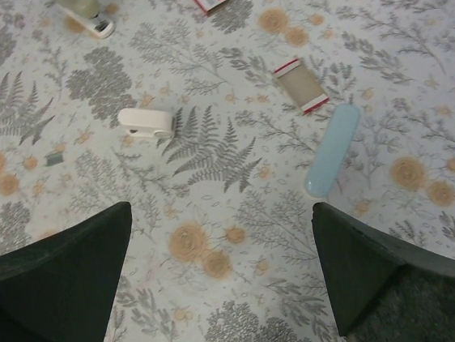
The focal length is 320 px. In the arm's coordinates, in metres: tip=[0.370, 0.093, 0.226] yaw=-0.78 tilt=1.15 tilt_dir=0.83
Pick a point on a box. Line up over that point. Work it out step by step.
Box: at (299, 83)
Going straight down, the gripper lands at: (243, 239)
Offset right in the image ≈ 0.076 m
Offset up in the image ≈ 0.192 m
Image right, in the arm's axes = (cos(yaw), sin(yaw)) = (cos(-0.78), sin(-0.78)) = (0.711, -0.703)
Image up, in the arm's axes = (-sin(yaw), cos(yaw)) = (0.703, 0.711)
Move = offset right × image right + offset up × image up = 0.076 × (0.711, -0.703) + 0.192 × (0.703, 0.711) = (0.189, 0.083) m
Goal = tip + move = (0.370, 0.093) + (0.189, 0.083) = (0.559, 0.176) m
Length of the move = √(0.189² + 0.083²) = 0.206 m
Already lined up (within 0.02 m)? 0.206 ≥ 0.02, so no
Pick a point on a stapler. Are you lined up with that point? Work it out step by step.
Stapler: at (75, 1)
Going straight down, the gripper lands at: (243, 239)
Offset right in the image ≈ -0.208 m
Offset up in the image ≈ 0.300 m
Image right, in the arm's axes = (cos(yaw), sin(yaw)) = (cos(-0.78), sin(-0.78)) = (0.711, -0.703)
Image up, in the arm's axes = (-sin(yaw), cos(yaw)) = (0.703, 0.711)
Move = offset right × image right + offset up × image up = -0.208 × (0.711, -0.703) + 0.300 × (0.703, 0.711) = (0.063, 0.360) m
Goal = tip + move = (0.370, 0.093) + (0.063, 0.360) = (0.433, 0.453) m
Length of the move = √(0.063² + 0.360²) = 0.365 m
Lined up (within 0.02 m)? 0.365 ≥ 0.02, so no
